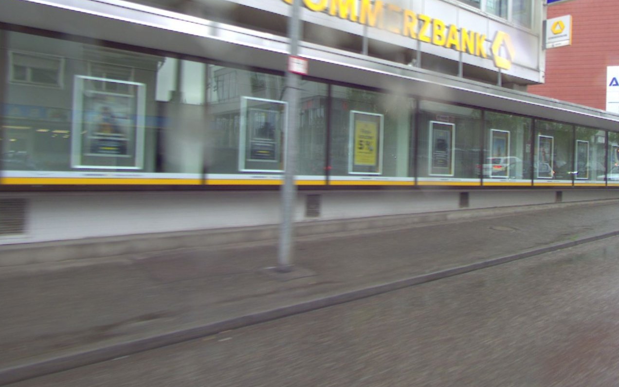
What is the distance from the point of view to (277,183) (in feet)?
26.9

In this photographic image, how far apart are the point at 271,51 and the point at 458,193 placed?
6.74 m

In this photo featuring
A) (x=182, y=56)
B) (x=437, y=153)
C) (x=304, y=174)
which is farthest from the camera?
(x=437, y=153)

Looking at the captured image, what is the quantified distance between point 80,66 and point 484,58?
9254mm

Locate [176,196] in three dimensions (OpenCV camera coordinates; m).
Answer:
(-2.11, 0.04, 7.77)

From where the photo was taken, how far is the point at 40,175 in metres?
6.22

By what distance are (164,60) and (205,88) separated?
1.27 meters

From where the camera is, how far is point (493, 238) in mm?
8851

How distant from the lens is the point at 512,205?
13094 mm

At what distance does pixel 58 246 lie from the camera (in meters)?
6.40

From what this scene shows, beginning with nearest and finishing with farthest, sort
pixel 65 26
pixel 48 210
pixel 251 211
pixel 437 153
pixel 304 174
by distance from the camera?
pixel 65 26 → pixel 48 210 → pixel 251 211 → pixel 304 174 → pixel 437 153

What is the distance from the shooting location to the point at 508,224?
10.7 metres

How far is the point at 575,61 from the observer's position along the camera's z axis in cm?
2937

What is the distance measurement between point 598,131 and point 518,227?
926 cm

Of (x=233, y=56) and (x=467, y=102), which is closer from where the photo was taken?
(x=233, y=56)

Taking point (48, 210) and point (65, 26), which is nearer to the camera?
point (65, 26)

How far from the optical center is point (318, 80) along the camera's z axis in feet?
28.9

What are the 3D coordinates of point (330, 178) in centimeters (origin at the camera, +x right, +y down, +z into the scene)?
(39, -28, 899)

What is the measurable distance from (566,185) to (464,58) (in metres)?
5.91

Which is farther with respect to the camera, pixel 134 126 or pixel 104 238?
pixel 134 126

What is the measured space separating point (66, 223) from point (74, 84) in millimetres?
2138

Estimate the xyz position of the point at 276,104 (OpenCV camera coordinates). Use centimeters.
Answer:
(-67, -174, 974)

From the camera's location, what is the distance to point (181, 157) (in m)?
7.88
